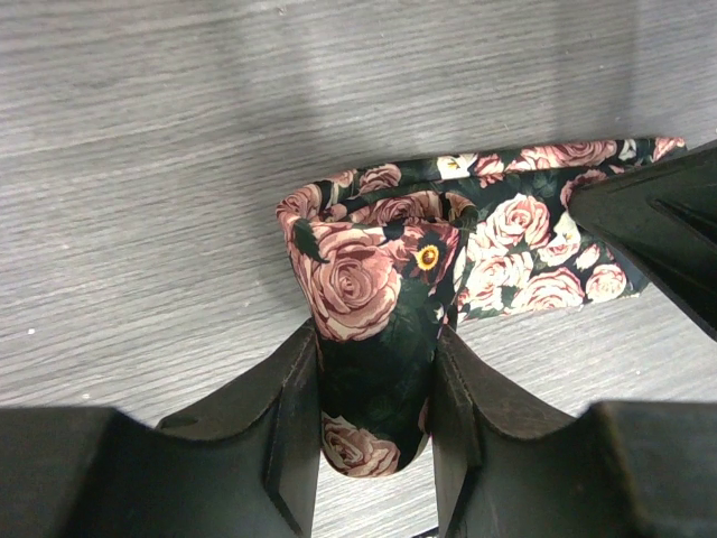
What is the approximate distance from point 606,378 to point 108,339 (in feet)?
0.794

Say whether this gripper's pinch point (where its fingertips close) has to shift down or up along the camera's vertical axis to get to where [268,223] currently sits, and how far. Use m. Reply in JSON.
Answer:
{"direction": "up", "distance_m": 0.034}

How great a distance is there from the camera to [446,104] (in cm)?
17.0

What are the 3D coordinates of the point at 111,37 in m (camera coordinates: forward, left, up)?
(0.135, 0.068, 0.063)

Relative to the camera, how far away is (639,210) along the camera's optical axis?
164mm

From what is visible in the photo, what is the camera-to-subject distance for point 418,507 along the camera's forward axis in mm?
254

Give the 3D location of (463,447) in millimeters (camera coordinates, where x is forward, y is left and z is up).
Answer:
(70, -15, -26)

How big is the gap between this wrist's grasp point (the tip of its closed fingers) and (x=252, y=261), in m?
0.053

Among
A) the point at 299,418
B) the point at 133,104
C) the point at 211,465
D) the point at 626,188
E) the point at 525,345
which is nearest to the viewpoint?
the point at 211,465

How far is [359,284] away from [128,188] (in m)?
0.089

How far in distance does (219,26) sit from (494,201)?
4.28 inches

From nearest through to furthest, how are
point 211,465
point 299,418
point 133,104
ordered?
point 211,465
point 299,418
point 133,104

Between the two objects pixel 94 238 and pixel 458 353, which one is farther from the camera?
pixel 94 238

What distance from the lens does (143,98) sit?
14.3 cm

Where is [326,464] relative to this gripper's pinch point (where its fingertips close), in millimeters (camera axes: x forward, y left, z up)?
(73, 20, -71)

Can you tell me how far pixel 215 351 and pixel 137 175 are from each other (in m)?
0.069

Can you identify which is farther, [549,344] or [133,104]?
[549,344]

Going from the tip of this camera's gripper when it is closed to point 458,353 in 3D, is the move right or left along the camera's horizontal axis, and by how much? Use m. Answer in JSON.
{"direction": "right", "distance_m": 0.018}

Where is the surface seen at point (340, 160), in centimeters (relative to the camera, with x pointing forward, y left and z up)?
(16.7, 0.6, 3.7)

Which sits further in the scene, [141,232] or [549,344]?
[549,344]

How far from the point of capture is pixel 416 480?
24.5cm

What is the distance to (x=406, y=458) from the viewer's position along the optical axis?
0.409 ft

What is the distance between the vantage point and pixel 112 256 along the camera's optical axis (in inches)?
6.25

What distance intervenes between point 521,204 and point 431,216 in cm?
4.6

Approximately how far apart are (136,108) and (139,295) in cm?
6.1

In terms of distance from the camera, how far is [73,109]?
5.50 inches

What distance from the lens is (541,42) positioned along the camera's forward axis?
17.1 cm
